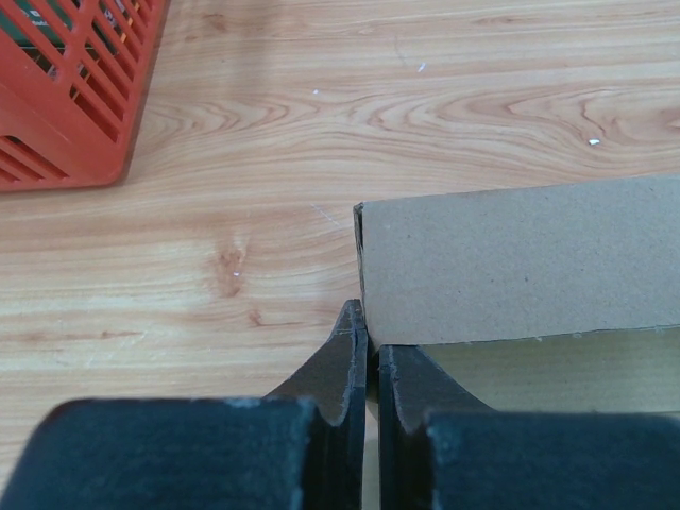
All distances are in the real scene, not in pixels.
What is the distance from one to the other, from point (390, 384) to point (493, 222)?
2.37 inches

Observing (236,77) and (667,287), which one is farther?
(236,77)

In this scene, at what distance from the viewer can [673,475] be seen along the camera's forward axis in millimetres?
29

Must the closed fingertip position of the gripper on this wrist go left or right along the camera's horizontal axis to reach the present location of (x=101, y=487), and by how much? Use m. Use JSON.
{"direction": "left", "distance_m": 0.027}

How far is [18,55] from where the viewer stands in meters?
0.19

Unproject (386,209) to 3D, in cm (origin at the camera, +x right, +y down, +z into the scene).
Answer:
(1.3, -1.3, 12.9)

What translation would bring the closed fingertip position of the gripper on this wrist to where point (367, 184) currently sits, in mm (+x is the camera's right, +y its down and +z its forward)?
(4, -56, 94)

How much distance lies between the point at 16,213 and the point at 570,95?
0.32 metres

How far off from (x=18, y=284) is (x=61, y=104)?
0.10 metres

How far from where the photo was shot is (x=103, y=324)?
23.6 centimetres

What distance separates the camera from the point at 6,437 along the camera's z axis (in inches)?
8.70

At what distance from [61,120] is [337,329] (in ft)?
0.58

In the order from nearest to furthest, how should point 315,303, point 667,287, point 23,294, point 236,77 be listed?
point 667,287, point 315,303, point 23,294, point 236,77

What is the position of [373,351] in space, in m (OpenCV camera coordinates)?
(0.008, 0.023, 0.107)

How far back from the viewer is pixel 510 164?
232 millimetres

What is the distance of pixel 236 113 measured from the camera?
278 mm

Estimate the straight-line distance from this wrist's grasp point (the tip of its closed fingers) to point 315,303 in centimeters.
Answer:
7.5

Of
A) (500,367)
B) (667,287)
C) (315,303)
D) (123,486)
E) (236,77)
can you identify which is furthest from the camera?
(236,77)

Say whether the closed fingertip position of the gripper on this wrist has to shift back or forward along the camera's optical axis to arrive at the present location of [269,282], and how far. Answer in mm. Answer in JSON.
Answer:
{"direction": "forward", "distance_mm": 81}

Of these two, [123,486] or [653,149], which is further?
[653,149]

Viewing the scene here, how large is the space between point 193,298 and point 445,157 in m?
0.15

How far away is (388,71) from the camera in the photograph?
0.890 feet

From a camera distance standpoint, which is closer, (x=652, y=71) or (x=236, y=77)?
(x=652, y=71)

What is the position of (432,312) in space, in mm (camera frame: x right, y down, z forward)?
(24, 15, 114)

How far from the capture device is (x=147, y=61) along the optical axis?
28.9cm

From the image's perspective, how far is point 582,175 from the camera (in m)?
0.22

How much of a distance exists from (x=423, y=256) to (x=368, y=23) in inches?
8.83
